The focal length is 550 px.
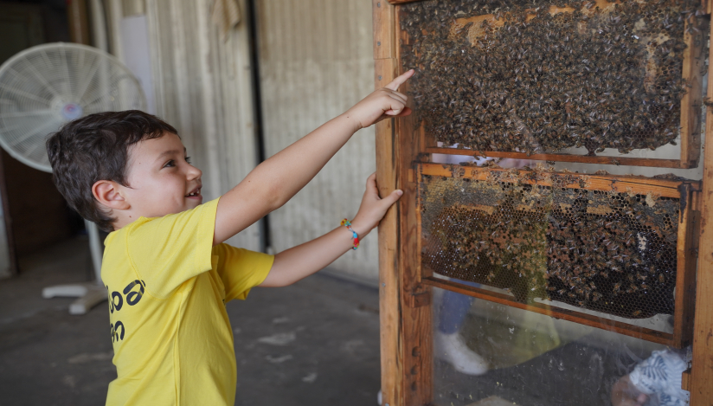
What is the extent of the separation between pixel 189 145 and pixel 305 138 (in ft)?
13.8

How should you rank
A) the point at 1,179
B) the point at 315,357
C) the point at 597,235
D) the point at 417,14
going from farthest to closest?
the point at 1,179
the point at 315,357
the point at 417,14
the point at 597,235

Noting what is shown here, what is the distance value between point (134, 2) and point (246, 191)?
4.91 meters

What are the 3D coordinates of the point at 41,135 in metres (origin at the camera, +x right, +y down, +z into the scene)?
(-2.19, -0.47, 3.79)

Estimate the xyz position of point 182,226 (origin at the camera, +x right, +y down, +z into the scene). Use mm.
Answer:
(-378, 51, 1184)

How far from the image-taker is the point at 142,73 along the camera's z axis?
17.7 ft

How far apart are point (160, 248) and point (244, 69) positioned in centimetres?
378

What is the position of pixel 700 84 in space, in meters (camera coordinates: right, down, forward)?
(0.65, -0.22, 1.03)

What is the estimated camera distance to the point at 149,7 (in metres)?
5.10

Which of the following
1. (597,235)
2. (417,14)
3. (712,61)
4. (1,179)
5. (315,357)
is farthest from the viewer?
(1,179)

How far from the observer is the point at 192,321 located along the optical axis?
1.38m

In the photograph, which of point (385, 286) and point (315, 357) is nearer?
point (385, 286)

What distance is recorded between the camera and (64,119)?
3.80 metres

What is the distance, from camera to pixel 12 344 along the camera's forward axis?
348cm

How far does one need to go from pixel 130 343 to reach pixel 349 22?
3.14 metres

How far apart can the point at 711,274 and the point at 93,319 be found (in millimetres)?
3906

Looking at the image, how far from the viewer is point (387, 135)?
145 cm

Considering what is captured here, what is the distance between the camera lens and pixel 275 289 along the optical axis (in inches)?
176

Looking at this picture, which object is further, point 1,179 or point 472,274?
point 1,179

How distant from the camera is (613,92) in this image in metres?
1.12

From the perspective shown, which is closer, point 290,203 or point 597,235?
point 597,235

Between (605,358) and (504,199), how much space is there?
424 mm

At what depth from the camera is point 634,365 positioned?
1.19 metres
